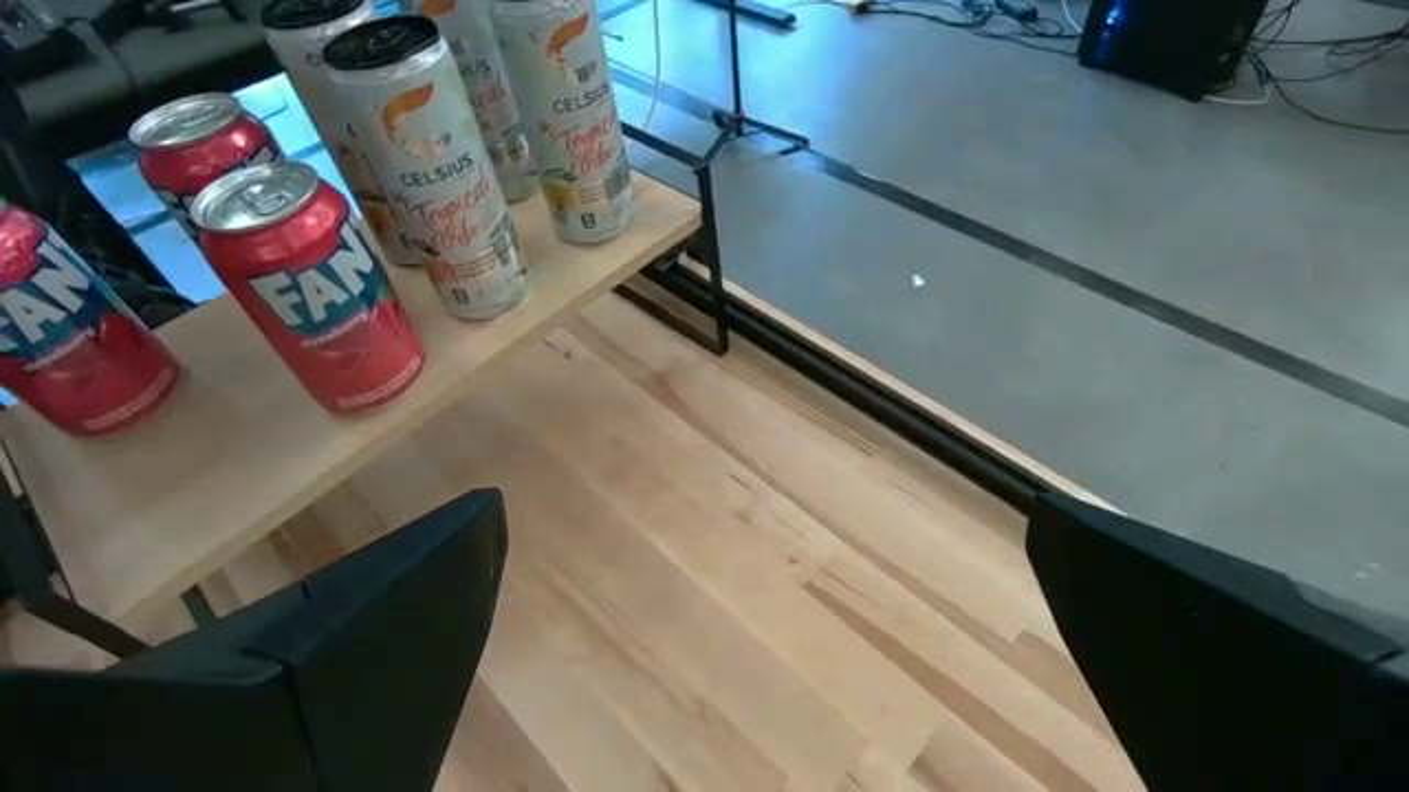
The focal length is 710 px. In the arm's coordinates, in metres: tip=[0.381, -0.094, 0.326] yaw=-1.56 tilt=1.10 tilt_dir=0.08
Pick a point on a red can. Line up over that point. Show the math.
Red can: at (199, 139)
Going straight down, the gripper lands: below the image
Error right in the image ≈ -0.284 m
Error up in the image ≈ 0.274 m
Image right, in the arm's axes = (cos(yaw), sin(yaw)) = (cos(-1.56), sin(-1.56)) = (0.011, -1.000)
Image up, in the arm's axes = (-sin(yaw), cos(yaw)) = (1.000, 0.011)
Move = error right · image right + error up · image up = -0.284 · (0.011, -1.000) + 0.274 · (1.000, 0.011) = (0.271, 0.287) m
Goal = tip + move = (0.381, -0.094) + (0.271, 0.287) = (0.652, 0.193) m
Distance to move = √(0.271² + 0.287²) = 0.395 m
Lined up to begin with (within 0.02 m)? 0.395 ≥ 0.02, so no
